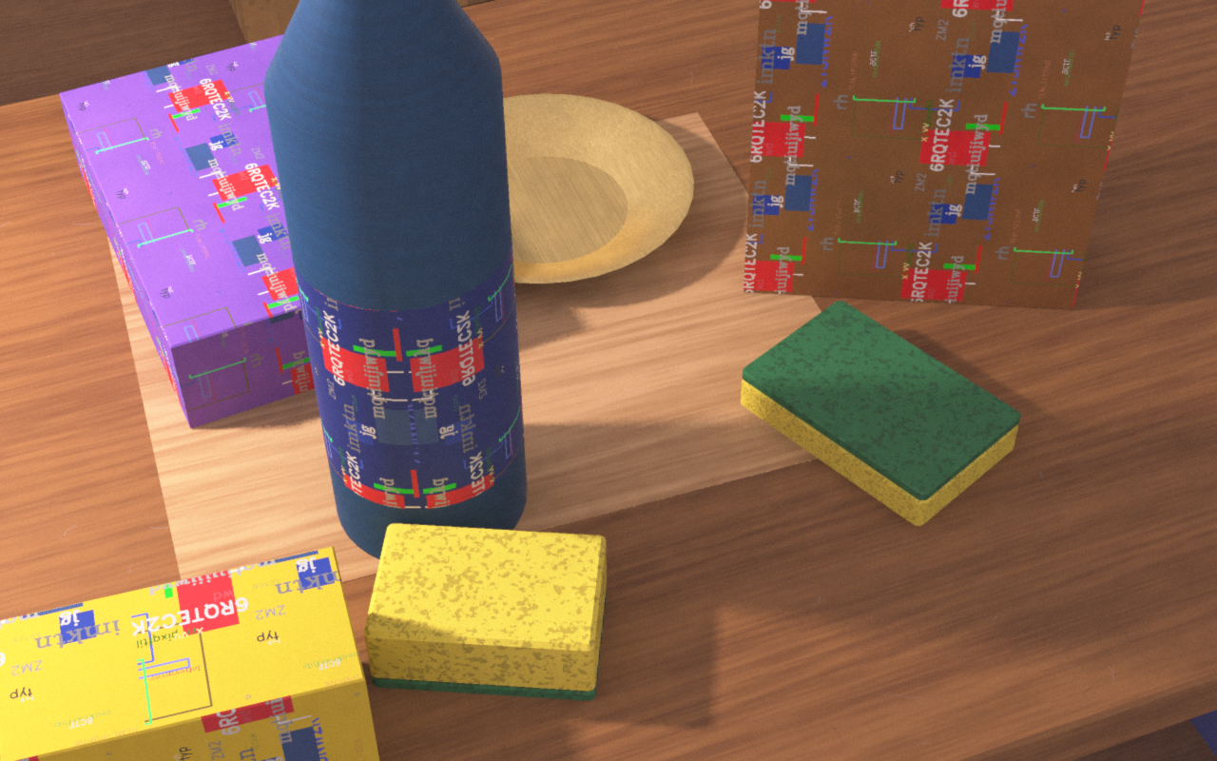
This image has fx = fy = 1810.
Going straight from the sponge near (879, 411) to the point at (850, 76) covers 15.5 centimeters.
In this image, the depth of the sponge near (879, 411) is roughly 83.8 centimeters.
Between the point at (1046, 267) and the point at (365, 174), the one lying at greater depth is the point at (1046, 267).
